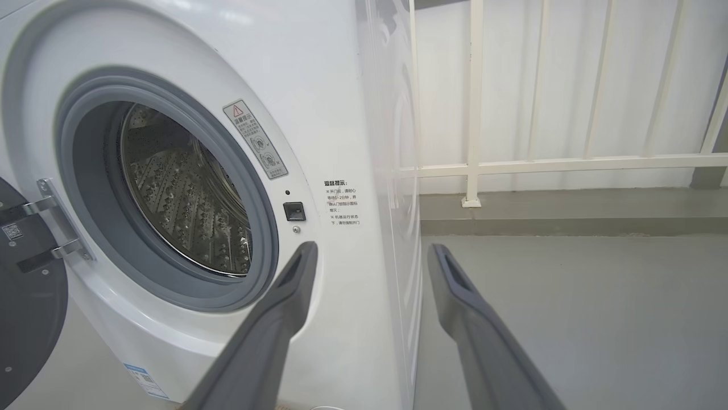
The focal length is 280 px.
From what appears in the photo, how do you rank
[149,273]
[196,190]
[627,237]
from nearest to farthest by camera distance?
[149,273], [196,190], [627,237]

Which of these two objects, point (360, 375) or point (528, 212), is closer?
point (360, 375)

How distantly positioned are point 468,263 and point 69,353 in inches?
46.27

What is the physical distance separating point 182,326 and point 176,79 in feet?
1.246

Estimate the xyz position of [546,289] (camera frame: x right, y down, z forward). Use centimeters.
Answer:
(49.1, 22.3, 73.0)

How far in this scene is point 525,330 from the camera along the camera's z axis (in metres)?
0.627

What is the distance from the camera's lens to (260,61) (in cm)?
21.5

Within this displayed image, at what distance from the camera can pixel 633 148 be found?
86.6 cm

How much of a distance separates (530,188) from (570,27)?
542mm

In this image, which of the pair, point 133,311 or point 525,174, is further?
point 525,174

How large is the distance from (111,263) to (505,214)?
1.034m

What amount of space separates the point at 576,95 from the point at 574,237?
17.87 inches

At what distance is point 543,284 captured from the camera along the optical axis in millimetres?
746

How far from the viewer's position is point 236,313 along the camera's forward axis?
400 mm

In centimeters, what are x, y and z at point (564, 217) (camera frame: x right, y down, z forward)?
(66.6, 4.0, 90.1)

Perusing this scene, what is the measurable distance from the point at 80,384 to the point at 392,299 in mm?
853

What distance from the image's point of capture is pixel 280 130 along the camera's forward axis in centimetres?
25.2

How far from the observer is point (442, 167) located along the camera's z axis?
3.182ft

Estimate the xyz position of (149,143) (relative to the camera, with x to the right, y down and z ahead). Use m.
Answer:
(-0.369, -0.109, 0.478)

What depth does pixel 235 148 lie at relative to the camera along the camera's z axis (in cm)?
27.9

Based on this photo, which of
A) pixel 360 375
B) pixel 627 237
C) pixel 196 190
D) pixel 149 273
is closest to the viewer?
pixel 360 375

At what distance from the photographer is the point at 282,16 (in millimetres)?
197

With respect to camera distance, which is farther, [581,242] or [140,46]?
[581,242]
